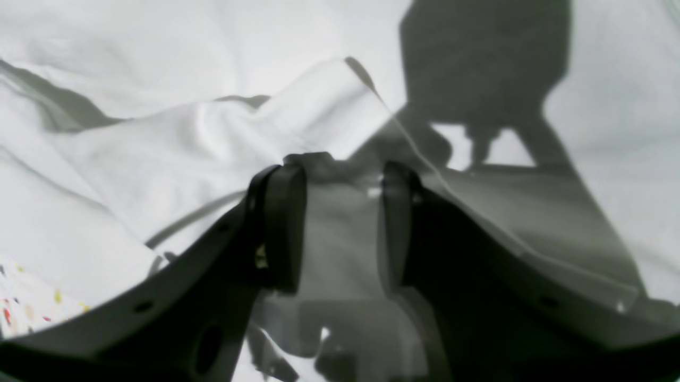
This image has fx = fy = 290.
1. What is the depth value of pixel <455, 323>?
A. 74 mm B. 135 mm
A
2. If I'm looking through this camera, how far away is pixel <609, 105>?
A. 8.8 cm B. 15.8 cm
A
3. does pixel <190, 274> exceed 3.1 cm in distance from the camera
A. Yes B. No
A
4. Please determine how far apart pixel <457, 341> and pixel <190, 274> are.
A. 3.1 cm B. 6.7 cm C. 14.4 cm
B
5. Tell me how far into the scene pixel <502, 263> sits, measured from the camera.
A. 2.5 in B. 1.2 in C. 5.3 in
A
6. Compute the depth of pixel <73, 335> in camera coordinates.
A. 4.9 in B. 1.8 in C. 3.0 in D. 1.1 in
B
